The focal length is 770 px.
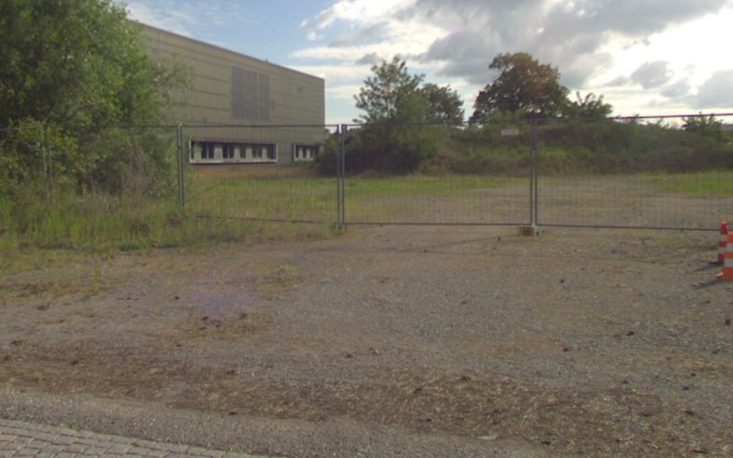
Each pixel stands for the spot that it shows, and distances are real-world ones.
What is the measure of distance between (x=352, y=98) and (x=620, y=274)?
44.8 metres

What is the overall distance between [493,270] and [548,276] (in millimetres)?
651

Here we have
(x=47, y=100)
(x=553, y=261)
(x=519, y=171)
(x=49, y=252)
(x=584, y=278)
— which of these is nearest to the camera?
(x=584, y=278)

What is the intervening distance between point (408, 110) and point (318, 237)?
1552 inches

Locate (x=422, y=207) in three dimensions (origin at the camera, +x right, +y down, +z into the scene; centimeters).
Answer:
(144, -57, 2064)

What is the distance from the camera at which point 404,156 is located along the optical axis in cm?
5250

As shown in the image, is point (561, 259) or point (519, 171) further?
point (519, 171)

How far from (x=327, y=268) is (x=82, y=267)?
10.9 ft

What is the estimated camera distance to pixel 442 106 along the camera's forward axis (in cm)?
7817

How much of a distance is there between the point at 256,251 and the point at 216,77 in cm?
5191

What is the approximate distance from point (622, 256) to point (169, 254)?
6.49 metres

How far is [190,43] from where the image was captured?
56892mm

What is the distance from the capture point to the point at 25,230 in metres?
14.0

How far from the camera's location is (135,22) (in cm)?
2250

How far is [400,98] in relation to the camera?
51.4 m

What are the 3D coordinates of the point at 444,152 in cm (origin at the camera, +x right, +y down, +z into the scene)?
(551, -541, 5583)

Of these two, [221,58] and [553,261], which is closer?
[553,261]

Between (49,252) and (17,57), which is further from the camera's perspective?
(17,57)

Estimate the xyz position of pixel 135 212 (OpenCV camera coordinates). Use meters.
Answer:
(-4.48, -0.29, 14.68)

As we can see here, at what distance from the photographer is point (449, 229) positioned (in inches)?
581

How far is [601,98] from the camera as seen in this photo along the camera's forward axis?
256ft

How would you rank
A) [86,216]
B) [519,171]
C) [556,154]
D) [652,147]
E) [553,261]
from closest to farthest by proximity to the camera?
[553,261] → [86,216] → [519,171] → [556,154] → [652,147]

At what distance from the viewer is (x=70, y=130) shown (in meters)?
19.6
